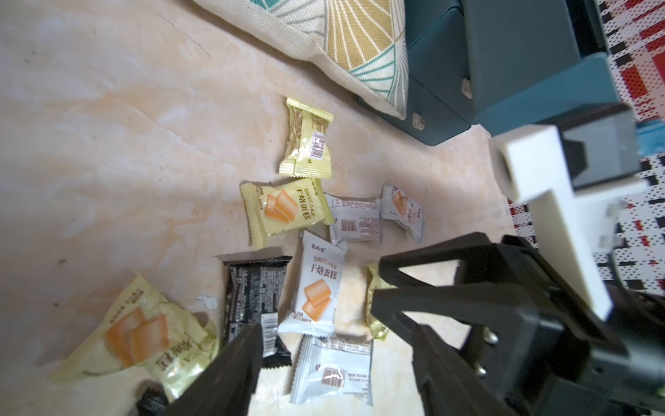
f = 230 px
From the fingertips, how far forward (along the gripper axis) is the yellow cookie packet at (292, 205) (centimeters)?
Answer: Approximately 13.2 centimeters.
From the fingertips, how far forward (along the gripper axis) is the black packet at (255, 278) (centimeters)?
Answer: Approximately 7.7 centimeters.
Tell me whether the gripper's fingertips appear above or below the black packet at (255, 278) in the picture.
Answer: Below.
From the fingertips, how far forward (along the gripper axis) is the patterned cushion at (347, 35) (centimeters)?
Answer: Approximately 17.2 centimeters.
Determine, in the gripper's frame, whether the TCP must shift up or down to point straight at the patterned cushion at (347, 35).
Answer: Up.
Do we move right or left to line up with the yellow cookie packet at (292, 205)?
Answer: Left!
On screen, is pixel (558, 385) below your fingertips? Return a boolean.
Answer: True.
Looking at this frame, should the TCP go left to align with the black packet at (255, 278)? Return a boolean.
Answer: true
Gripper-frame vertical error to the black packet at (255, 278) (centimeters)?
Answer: 4.2 centimeters down.
